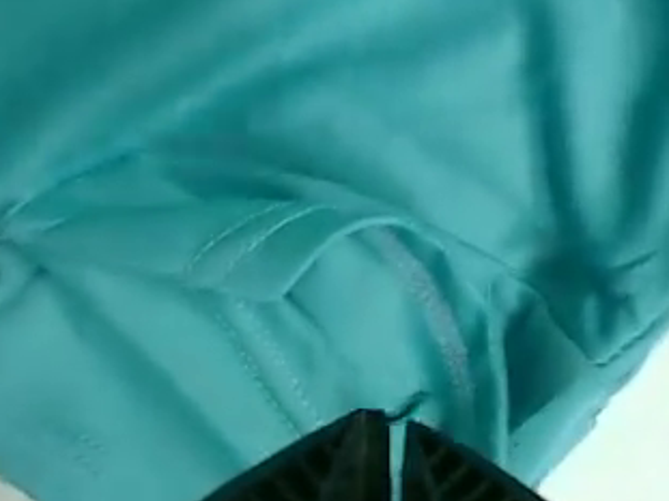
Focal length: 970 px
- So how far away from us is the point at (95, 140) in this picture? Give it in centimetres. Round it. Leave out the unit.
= 21
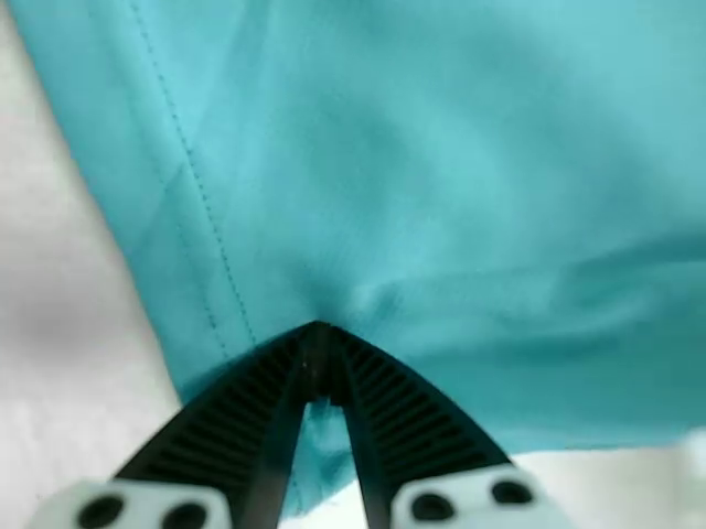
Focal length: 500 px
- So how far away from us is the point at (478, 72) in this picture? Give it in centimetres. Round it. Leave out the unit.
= 11
